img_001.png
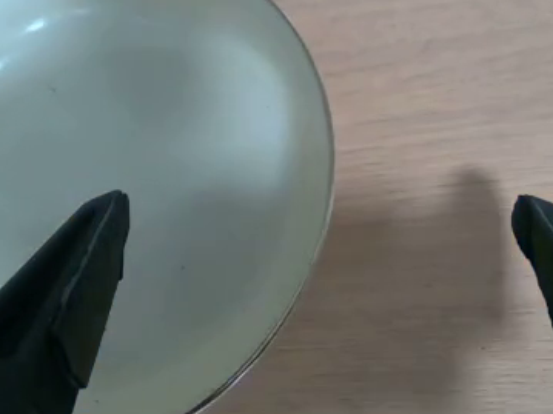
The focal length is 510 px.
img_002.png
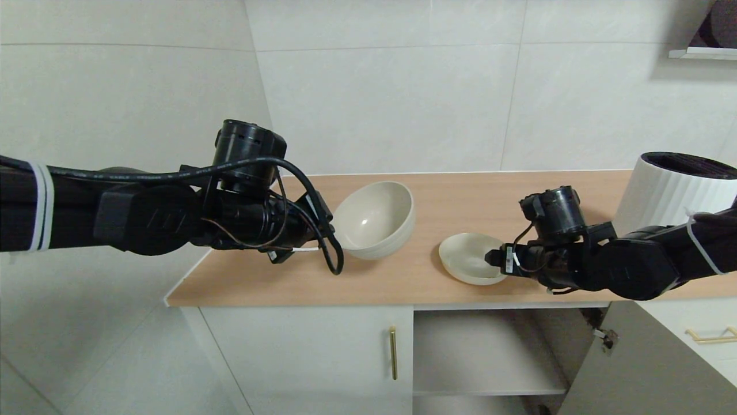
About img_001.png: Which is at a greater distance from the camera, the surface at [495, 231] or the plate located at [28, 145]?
plate located at [28, 145]
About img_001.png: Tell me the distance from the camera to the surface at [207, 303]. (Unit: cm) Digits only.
15.0
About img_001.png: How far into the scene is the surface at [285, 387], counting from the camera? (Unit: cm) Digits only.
14.0
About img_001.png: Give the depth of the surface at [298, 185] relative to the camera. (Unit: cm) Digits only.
15.6
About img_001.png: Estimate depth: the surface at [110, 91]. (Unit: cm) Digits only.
17.8
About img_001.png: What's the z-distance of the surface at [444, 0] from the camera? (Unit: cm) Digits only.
17.4
